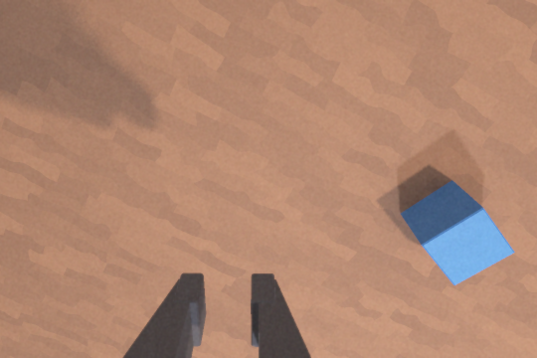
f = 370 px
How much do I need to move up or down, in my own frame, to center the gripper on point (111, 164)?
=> 0.004 m up
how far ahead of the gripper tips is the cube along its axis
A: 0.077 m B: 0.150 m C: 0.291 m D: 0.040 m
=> A
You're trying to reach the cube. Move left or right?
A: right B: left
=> A
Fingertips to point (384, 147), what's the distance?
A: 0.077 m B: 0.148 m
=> B
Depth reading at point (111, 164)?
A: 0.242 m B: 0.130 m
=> A
